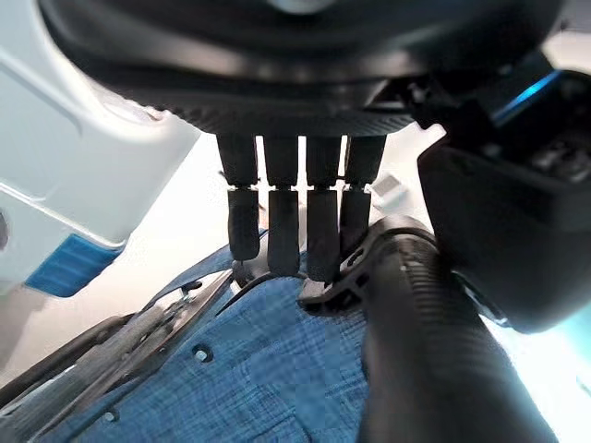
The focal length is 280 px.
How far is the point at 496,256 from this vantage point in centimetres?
6.2

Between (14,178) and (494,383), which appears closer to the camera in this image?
(494,383)

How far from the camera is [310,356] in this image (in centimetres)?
19.6

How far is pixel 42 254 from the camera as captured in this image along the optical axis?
295mm

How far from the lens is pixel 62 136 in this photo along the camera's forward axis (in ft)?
0.812

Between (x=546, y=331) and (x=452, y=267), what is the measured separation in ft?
0.077

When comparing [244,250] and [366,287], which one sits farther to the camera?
[244,250]

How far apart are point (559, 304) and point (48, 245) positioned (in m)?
0.400

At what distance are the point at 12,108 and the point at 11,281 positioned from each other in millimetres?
187

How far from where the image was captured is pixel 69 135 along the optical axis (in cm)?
24.9

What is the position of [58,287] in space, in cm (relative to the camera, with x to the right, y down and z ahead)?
(-28.3, 6.3, 31.4)

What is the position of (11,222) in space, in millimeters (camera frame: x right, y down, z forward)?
(-295, -9, 272)

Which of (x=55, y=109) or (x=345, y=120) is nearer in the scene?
(x=345, y=120)

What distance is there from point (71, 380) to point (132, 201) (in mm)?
167

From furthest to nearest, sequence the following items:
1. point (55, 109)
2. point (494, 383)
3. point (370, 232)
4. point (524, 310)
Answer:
point (55, 109)
point (370, 232)
point (524, 310)
point (494, 383)

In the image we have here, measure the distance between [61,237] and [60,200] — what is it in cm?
4.4

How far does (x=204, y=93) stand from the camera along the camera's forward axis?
0.199 feet

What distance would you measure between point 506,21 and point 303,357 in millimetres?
199

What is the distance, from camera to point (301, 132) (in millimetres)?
80

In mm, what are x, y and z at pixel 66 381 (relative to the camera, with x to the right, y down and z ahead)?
(-173, 107, 196)

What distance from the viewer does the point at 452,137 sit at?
2.42 inches

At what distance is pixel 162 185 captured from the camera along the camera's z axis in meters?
0.291

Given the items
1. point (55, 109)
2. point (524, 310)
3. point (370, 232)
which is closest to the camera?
point (524, 310)
